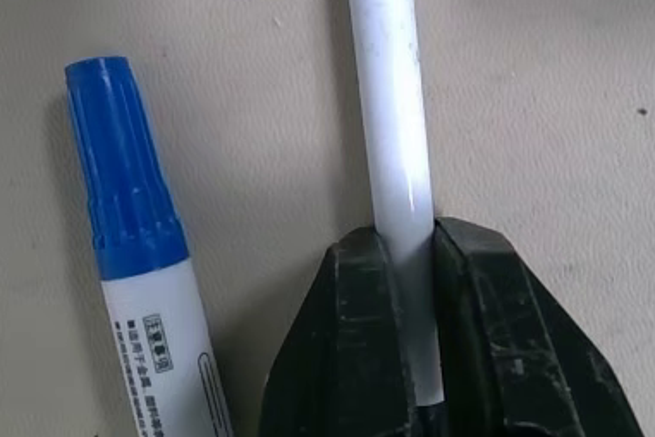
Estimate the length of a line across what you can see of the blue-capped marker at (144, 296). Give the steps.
True size ≈ 1.3 cm
Edge pixels: (107, 306), (197, 284)
Apparent size = √((197 − 107)² + (306 − 284)²) = 93 px
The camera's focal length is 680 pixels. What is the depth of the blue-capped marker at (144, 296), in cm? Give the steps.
Depth = focal length × true size ÷ apparent size = 680 × 1.3 ÷ 93 = 9.5 cm
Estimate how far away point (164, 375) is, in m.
0.10
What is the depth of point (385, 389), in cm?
6.5
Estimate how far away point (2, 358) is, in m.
0.11
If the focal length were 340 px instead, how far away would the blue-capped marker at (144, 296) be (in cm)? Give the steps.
Depth = focal length × true size ÷ apparent size = 340 × 1.3 ÷ 93 = 4.8 cm
